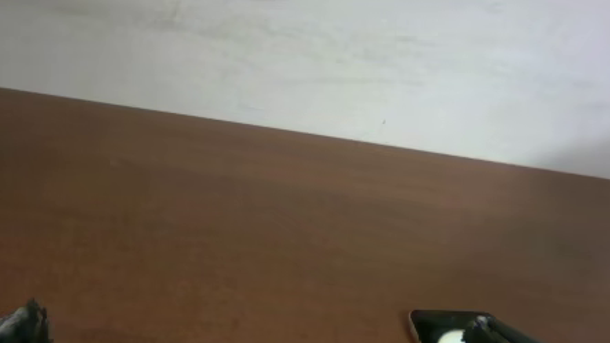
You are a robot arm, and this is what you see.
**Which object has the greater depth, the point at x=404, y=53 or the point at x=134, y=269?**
point at x=404, y=53

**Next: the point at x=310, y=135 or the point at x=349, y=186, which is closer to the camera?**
point at x=349, y=186

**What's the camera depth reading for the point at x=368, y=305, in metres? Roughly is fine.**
0.36

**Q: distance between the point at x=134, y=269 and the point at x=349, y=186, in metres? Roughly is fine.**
0.26

